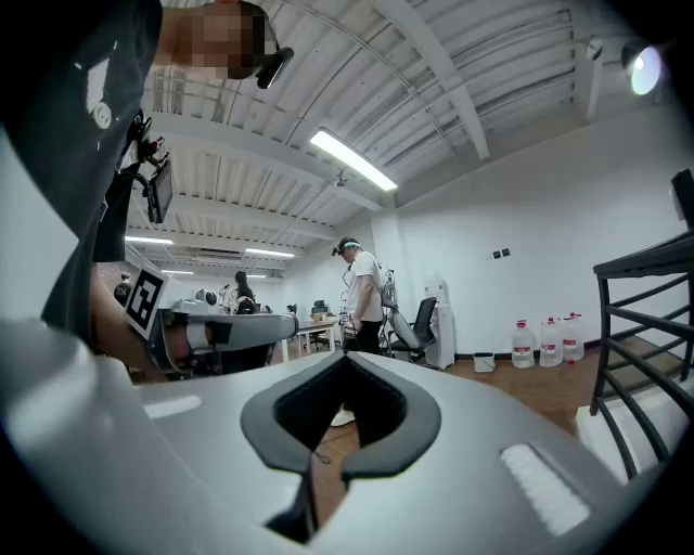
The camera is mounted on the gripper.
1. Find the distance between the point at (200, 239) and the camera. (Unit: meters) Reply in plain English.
The point at (200, 239) sits about 3.28 m away.
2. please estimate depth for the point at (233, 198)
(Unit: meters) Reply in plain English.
The camera is 2.46 m from the point at (233, 198).
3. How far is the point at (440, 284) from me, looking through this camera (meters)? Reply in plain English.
Estimated at 1.99 m.
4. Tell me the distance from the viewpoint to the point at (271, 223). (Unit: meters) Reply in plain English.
I'd estimate 3.02 m.
